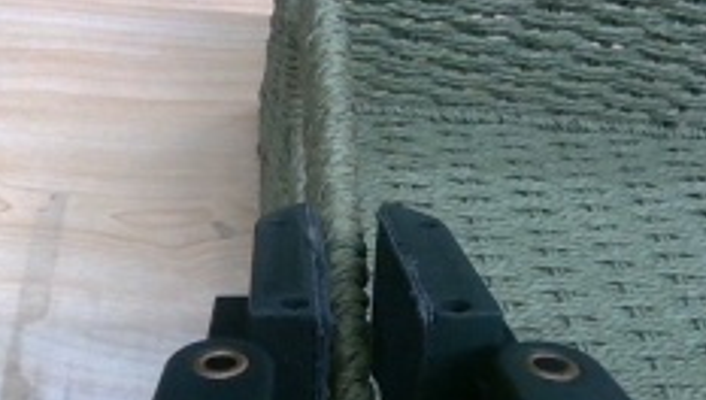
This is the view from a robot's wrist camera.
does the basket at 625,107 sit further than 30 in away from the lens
no
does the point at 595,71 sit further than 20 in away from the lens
no
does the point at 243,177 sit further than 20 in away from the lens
no
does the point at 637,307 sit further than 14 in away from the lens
no
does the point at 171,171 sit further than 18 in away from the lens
no
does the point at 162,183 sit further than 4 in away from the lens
yes
